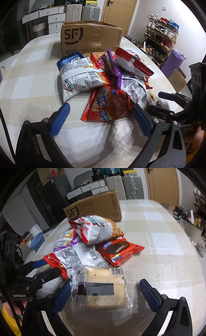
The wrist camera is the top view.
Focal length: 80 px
In terms of distance to the camera, between the shiny red bag at [109, 104] and the open cardboard box at [90, 37] the larger belongs to the open cardboard box.
Relative to the camera, the shoe rack at [162, 38] sits at a depth of 1650 millimetres.
Looking through the camera, point [45, 103] is about 147 millimetres away.
From the lens, point [91, 75] is about 162 millimetres away.
Of point [102, 34] and point [92, 61], the camera is farther from point [102, 34].
The distance from the camera to point [80, 85] comes out to 156 millimetres.
The distance from the shiny red bag at [109, 104] to the shoe rack at [162, 38] is 2824 millimetres.
